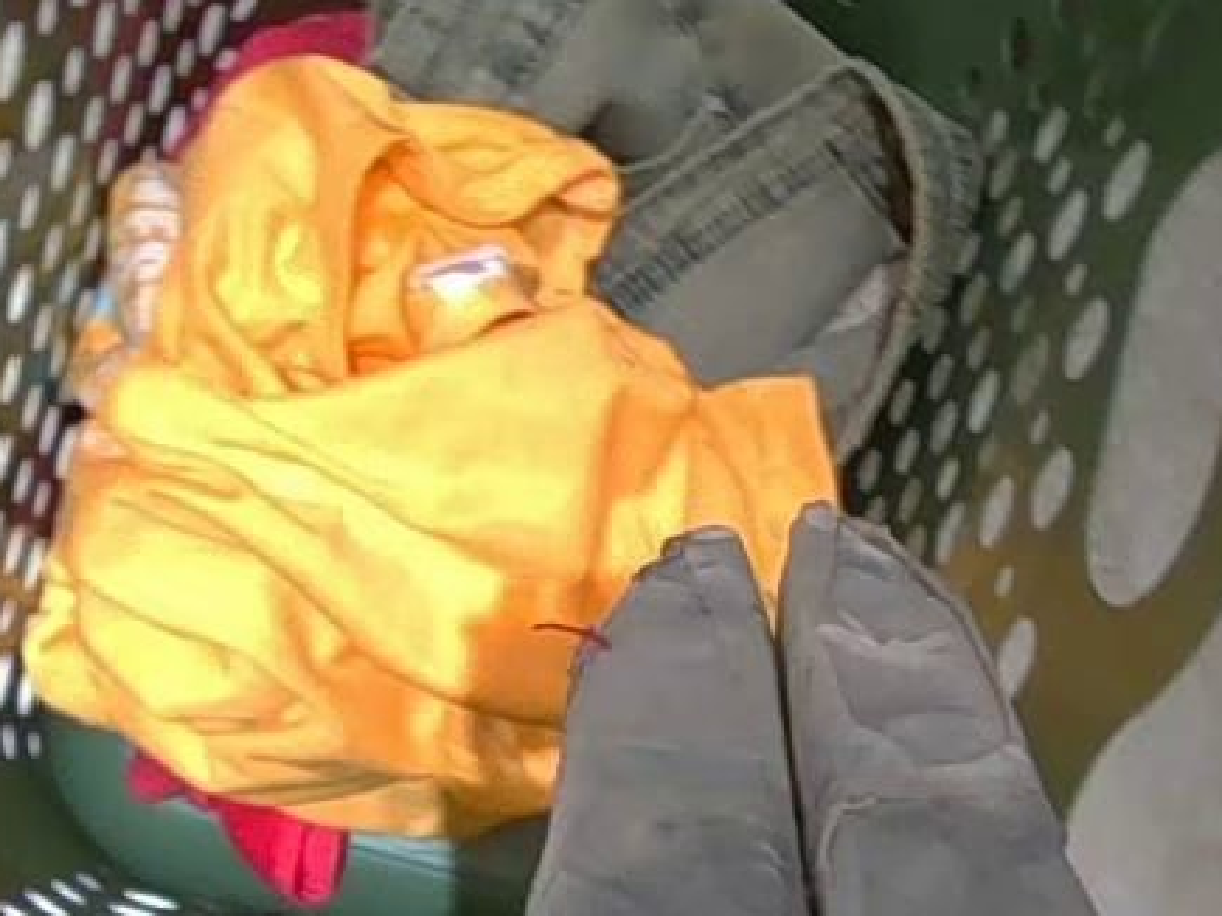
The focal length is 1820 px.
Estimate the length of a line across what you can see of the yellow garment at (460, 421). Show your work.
Real size ≈ 21.6 cm
Endpoints: (265, 802), (597, 155)
Size in the image = sqrt((597 - 265)^2 + (802 - 155)^2) = 727 px
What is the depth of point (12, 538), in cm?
53.0
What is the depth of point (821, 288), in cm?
54.1
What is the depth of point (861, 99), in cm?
52.4
